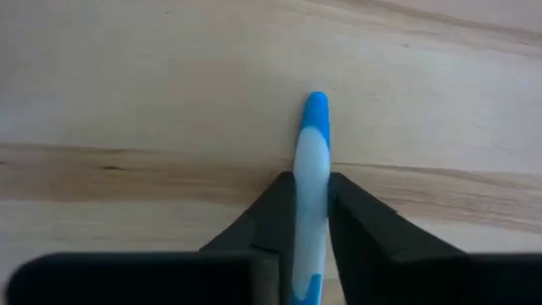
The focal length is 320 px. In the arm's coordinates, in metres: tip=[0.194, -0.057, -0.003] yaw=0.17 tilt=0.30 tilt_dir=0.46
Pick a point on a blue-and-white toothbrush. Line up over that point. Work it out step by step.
Blue-and-white toothbrush: pixel (310, 162)
Going straight down, the gripper lands at: (311, 185)
Offset right in the picture ≈ -0.001 m
Offset up in the picture ≈ 0.009 m
Picture right, in the arm's axes = (cos(yaw), sin(yaw)) = (cos(0.17), sin(0.17)) = (0.986, 0.169)
Picture up, in the arm's axes = (-sin(yaw), cos(yaw)) = (-0.169, 0.986)
Move = offset right × picture right + offset up × picture up = -0.001 × (0.986, 0.169) + 0.009 × (-0.169, 0.986) = (-0.003, 0.009) m
Target = tip + move = (0.194, -0.057) + (-0.003, 0.009) = (0.191, -0.048) m
Length of the move = √((-0.003)² + 0.009²) = 0.009 m
Lined up already (within 0.02 m)? 0.009 < 0.02, so yes
